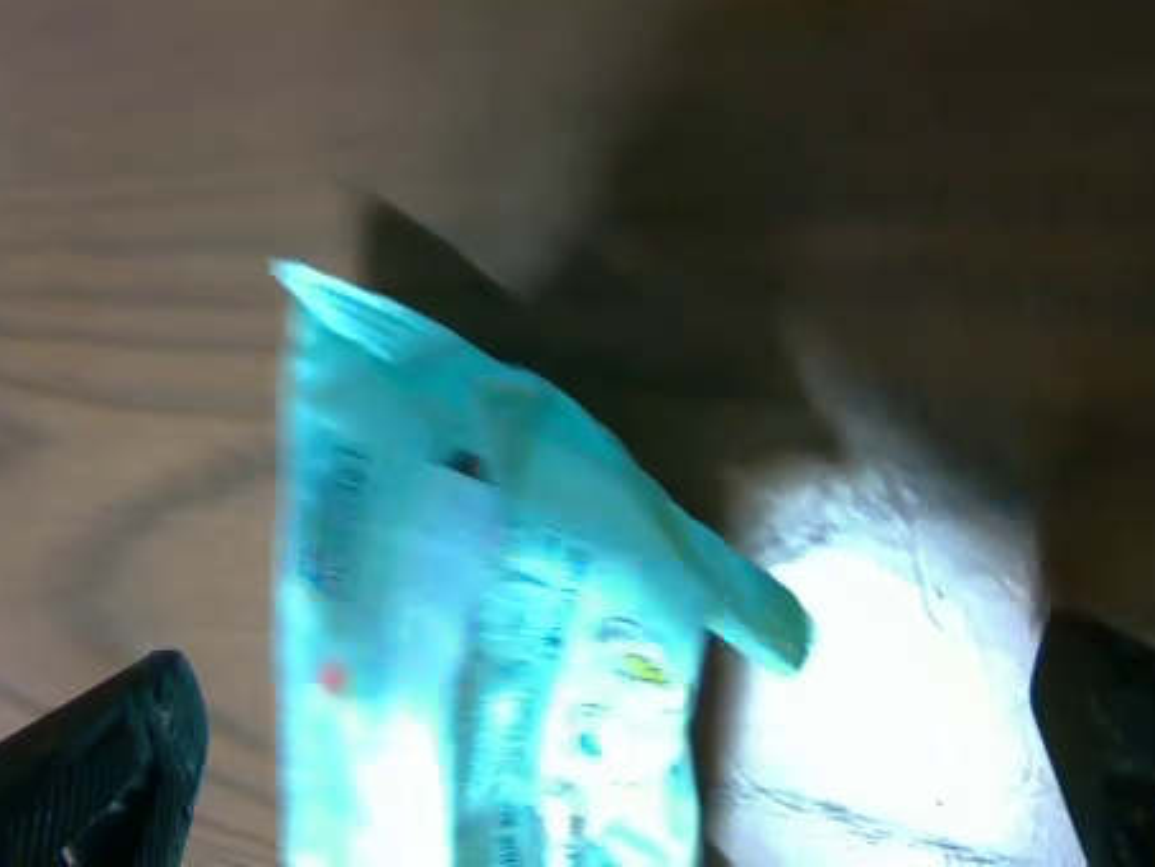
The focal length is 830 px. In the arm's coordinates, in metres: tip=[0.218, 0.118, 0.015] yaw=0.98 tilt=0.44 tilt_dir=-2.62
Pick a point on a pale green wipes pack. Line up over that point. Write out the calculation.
Pale green wipes pack: at (503, 585)
Where the gripper would land: (673, 598)
Offset right in the picture ≈ -0.012 m
Offset up in the picture ≈ 0.014 m
Picture right, in the arm's axes = (cos(yaw), sin(yaw)) = (cos(0.98), sin(0.98)) = (0.557, 0.830)
Picture up, in the arm's axes = (-sin(yaw), cos(yaw)) = (-0.830, 0.557)
Move = offset right × picture right + offset up × picture up = -0.012 × (0.557, 0.830) + 0.014 × (-0.830, 0.557) = (-0.018, -0.002) m
Target = tip + move = (0.218, 0.118) + (-0.018, -0.002) = (0.200, 0.116) m
Length of the move = √((-0.018)² + (-0.002)²) = 0.018 m
Lined up already (within 0.02 m)? 0.018 < 0.02, so yes
